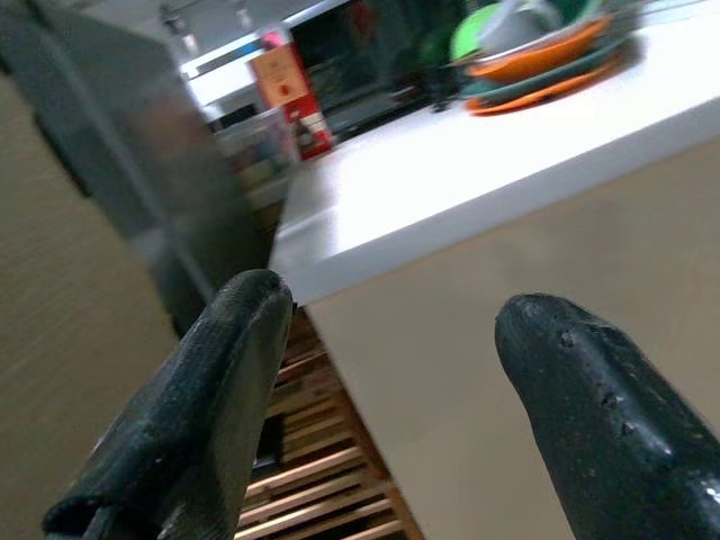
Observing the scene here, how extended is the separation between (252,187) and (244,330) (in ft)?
2.831

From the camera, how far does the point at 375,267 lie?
426mm

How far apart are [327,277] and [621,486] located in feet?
1.228

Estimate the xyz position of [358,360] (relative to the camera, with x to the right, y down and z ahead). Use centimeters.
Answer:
(-0.3, 9.9, 47.8)

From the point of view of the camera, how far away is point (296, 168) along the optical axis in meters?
0.882

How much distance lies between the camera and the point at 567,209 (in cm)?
41.3

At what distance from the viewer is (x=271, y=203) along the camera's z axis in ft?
2.888

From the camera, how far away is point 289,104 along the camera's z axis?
0.891 m

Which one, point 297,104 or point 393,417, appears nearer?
point 393,417

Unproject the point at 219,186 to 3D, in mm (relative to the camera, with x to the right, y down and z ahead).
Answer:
(-259, -148, 835)

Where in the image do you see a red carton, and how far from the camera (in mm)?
[291, 90], 880 mm

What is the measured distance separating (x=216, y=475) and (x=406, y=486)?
563 mm

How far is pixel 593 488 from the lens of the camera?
67mm

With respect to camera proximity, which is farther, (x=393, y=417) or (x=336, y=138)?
(x=336, y=138)

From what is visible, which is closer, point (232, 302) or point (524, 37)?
point (232, 302)

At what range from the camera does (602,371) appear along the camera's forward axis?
6.6 centimetres

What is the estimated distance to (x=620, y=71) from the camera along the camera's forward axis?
22.06 inches

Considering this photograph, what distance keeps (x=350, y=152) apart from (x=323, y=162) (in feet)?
0.185
